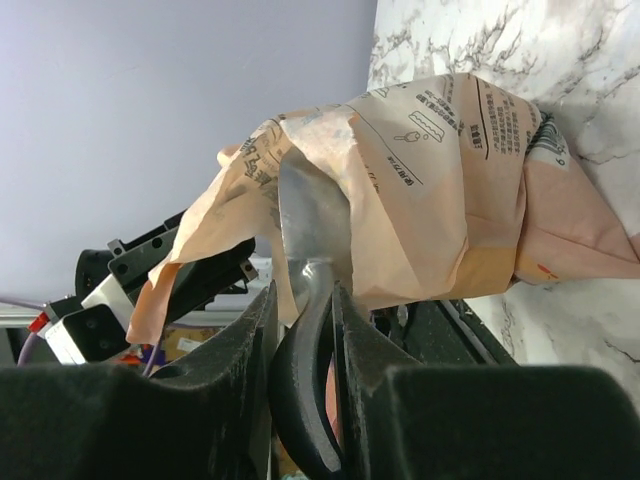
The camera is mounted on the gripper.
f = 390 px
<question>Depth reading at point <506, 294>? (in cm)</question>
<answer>29.5 centimetres</answer>
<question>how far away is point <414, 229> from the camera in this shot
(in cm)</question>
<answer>17.2 centimetres</answer>
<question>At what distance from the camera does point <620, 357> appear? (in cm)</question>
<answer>20.1 centimetres</answer>
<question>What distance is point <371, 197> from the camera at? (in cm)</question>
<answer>16.4 centimetres</answer>
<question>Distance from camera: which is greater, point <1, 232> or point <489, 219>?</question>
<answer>point <1, 232></answer>
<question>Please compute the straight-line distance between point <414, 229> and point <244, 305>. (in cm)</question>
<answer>68.5 centimetres</answer>
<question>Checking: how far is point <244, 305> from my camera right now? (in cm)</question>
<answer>81.2 centimetres</answer>
